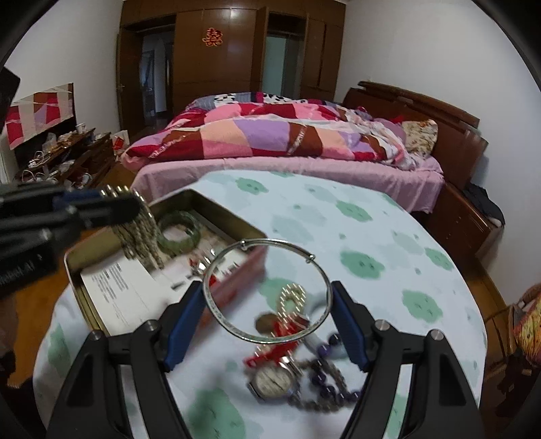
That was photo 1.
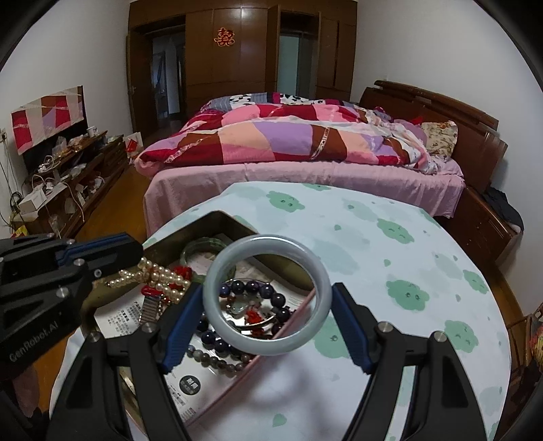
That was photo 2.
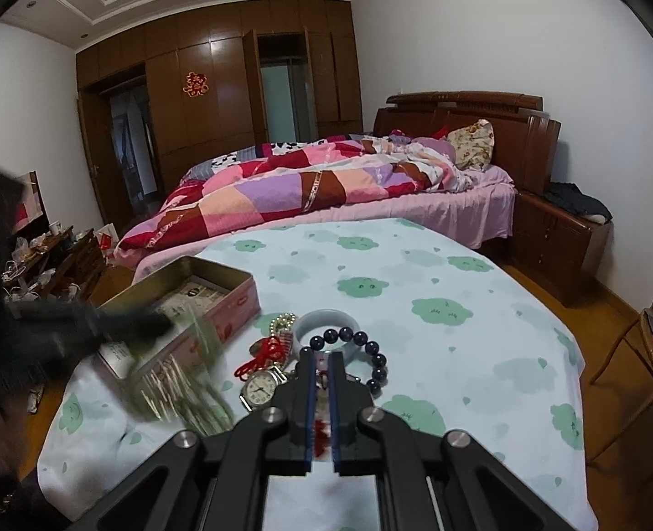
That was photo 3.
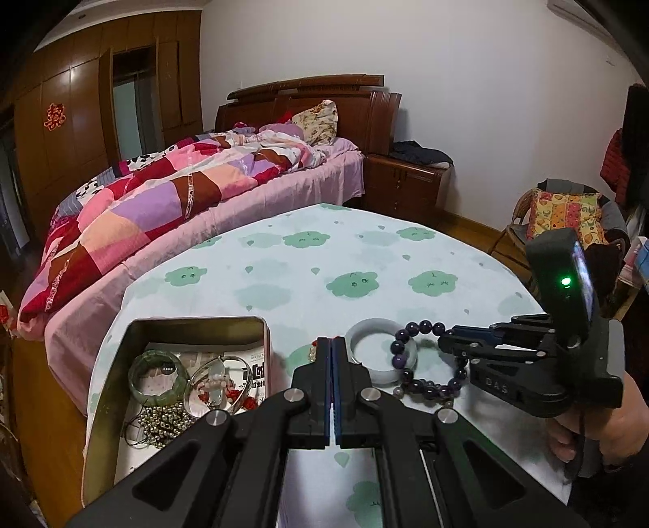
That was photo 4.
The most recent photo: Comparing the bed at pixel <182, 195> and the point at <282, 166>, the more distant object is the point at <282, 166>.
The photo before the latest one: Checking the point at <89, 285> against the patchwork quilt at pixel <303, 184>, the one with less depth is the patchwork quilt at pixel <303, 184>.
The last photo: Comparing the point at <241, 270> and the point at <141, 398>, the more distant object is the point at <241, 270>.
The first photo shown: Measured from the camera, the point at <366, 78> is 2.00 m away.
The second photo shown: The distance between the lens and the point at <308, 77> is 2.59 m.
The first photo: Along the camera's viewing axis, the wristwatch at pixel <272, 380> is 0.13 m out.
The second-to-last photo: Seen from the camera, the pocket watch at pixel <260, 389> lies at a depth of 0.21 m.
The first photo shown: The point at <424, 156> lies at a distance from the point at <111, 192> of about 1.73 m.
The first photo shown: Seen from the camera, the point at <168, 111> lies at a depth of 3.58 m.
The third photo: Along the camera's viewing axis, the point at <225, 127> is 2.87 m out.
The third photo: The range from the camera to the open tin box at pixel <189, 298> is 0.36 m.
